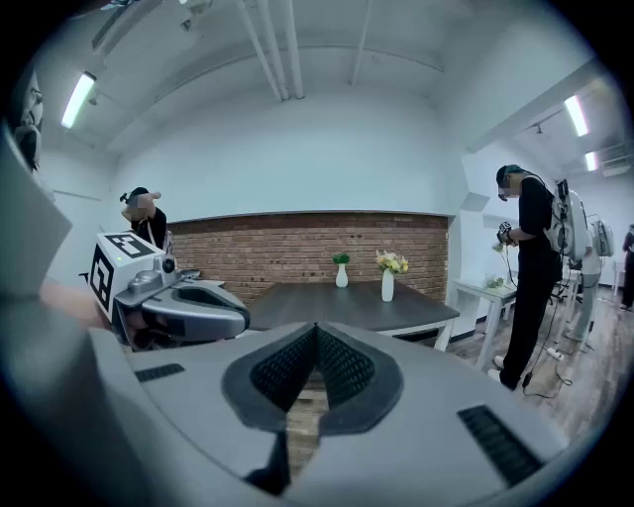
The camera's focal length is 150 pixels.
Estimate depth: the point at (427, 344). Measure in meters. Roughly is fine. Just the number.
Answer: 1.3
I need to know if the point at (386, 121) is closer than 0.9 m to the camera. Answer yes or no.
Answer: No.
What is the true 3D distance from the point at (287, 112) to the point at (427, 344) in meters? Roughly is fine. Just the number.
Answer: 3.0
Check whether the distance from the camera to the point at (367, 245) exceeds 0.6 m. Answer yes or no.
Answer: Yes.
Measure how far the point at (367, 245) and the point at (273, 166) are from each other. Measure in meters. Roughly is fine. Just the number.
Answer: 1.2
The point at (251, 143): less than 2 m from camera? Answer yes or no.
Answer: Yes.
